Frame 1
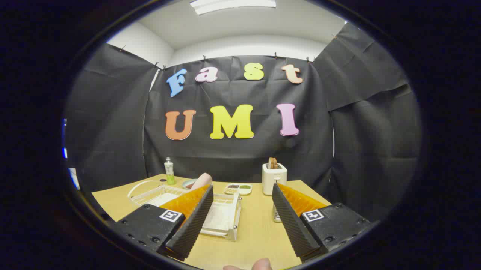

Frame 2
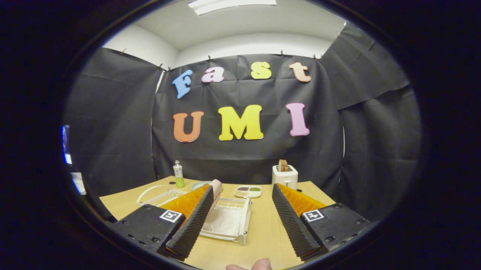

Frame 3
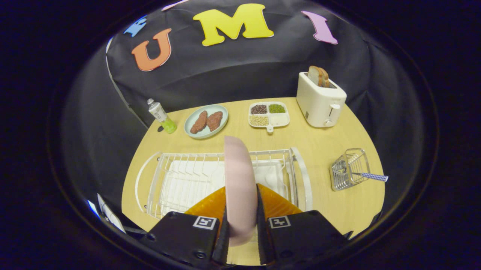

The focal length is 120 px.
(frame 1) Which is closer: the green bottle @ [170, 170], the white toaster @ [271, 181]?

The white toaster.

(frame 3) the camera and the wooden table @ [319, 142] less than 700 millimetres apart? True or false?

True.

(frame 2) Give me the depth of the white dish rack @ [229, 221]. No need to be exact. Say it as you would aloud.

Three hundred forty-two millimetres.

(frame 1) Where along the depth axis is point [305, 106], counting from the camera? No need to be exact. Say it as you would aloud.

Nine hundred twenty-three millimetres.

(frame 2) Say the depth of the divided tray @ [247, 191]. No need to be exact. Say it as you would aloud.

Six hundred fifty-seven millimetres.

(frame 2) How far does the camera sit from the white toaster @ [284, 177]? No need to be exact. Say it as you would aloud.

Five hundred fifty-two millimetres.

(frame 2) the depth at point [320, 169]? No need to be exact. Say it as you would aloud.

Eight hundred twenty-six millimetres.

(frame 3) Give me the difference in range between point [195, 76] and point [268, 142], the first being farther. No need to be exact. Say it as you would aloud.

One hundred thirty-three millimetres.

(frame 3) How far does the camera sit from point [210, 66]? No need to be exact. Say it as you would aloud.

Five hundred millimetres.

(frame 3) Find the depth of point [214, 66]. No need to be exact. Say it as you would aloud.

Four hundred ninety-eight millimetres.

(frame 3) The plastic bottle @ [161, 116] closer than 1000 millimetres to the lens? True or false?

True.

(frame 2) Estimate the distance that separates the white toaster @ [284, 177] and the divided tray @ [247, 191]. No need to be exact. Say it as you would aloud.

Two hundred fifty-five millimetres.

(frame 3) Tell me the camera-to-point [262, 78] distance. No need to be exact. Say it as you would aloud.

Five hundred sixty-one millimetres.

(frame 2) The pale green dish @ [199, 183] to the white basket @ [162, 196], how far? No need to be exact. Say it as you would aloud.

Three hundred seventy-six millimetres.

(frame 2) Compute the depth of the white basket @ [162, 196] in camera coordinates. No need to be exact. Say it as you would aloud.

Four hundred one millimetres.

